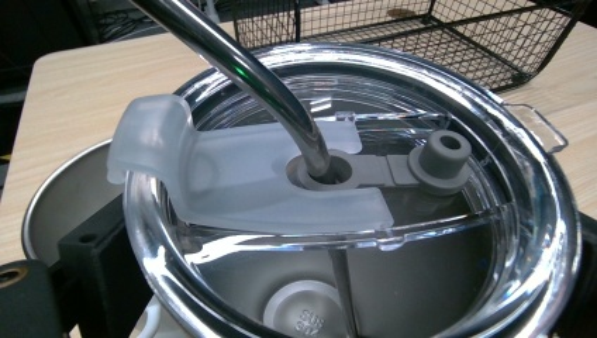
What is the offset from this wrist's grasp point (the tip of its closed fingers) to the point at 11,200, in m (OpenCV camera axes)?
(-0.253, 0.019, 0.144)

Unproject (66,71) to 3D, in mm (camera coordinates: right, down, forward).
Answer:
(-298, -126, 390)

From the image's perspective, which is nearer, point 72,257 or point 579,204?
point 72,257

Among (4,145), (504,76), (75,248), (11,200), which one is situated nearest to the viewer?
(75,248)

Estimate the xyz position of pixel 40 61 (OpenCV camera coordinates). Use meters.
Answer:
(-0.345, -0.144, 0.405)

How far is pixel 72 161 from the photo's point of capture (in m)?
0.15

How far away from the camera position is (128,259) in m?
0.07

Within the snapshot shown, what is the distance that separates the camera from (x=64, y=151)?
29.6cm

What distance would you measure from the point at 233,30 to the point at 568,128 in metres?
0.45

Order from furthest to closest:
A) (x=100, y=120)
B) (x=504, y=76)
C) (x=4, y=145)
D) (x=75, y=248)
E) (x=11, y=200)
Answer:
(x=4, y=145)
(x=504, y=76)
(x=100, y=120)
(x=11, y=200)
(x=75, y=248)

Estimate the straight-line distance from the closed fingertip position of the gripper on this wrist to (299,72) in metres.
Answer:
0.05

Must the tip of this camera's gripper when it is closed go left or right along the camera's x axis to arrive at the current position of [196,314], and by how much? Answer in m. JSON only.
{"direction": "left", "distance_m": 0.029}

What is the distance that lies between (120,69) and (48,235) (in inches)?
12.71

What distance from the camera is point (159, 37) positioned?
452mm

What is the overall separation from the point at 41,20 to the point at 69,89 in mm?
1253

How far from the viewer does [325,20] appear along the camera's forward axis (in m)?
0.50

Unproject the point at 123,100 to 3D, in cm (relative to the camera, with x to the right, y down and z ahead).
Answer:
(-20.2, -7.9, 35.1)

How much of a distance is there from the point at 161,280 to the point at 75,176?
12.6cm

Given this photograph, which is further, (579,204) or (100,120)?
(100,120)

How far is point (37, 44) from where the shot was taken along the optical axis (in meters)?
1.27

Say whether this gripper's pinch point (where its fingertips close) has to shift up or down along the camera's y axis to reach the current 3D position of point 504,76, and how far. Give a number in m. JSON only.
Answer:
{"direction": "up", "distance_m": 0.123}

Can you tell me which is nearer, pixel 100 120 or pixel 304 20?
pixel 100 120

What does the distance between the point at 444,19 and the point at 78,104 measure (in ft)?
1.79

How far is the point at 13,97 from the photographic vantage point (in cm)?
129.2

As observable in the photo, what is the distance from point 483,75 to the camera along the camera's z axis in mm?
377

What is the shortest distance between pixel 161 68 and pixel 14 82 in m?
1.42

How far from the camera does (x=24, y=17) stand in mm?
1190
